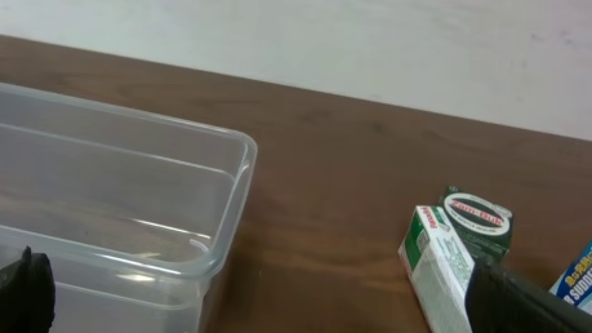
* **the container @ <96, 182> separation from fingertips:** 27.2 centimetres
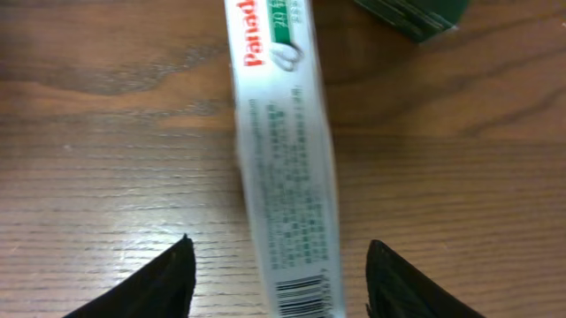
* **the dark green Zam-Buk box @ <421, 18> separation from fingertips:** 10.9 centimetres
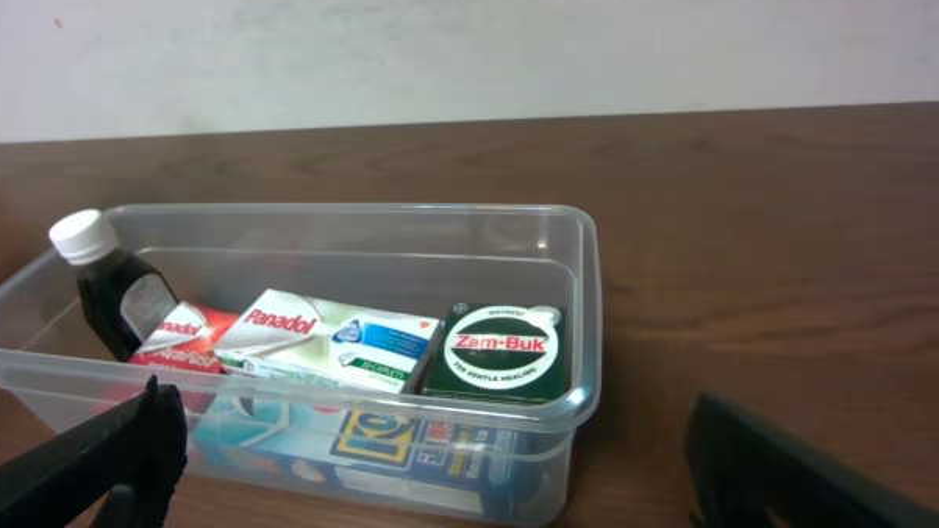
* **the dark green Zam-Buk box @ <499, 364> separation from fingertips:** 15.0 centimetres
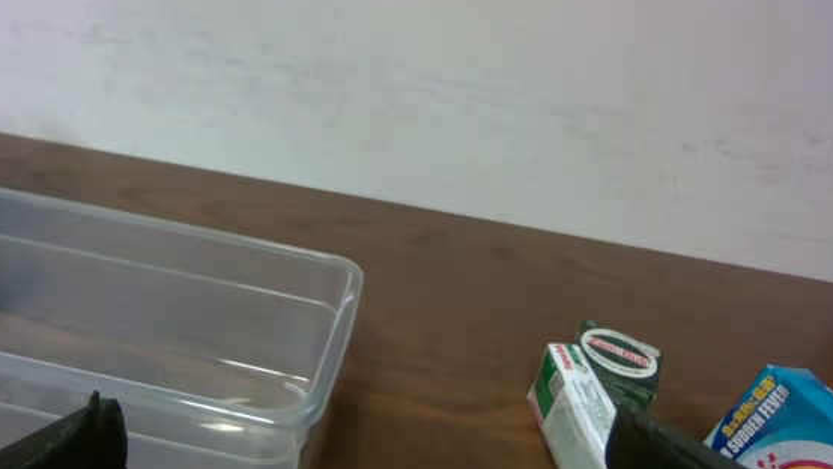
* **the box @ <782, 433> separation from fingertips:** 25.8 centimetres
